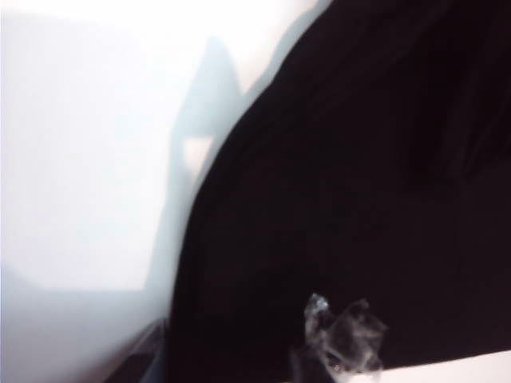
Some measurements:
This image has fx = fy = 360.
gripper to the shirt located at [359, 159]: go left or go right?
Right
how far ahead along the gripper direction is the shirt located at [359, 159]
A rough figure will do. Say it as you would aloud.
Five centimetres
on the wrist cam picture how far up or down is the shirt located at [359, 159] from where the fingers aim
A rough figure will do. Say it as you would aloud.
Three centimetres up
